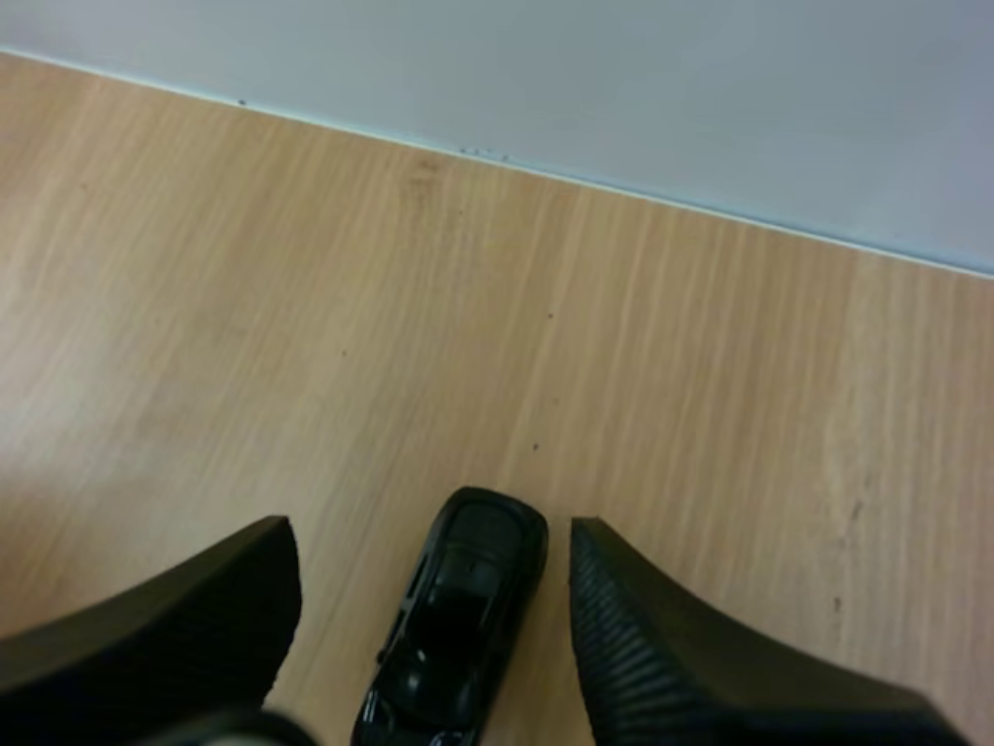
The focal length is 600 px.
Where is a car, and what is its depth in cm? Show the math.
Location: (443, 659)
Endpoints: (400, 609), (512, 651)
Size in the image = sqrt((512 - 400)^2 + (651 - 609)^2) = 120 px
True size ≈ 2.7 cm
Depth = focal length * true size / size in the image = 600 * 2.7 / 120 = 13.5 cm
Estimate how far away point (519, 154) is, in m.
0.183
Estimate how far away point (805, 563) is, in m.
0.146
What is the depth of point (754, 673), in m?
0.064
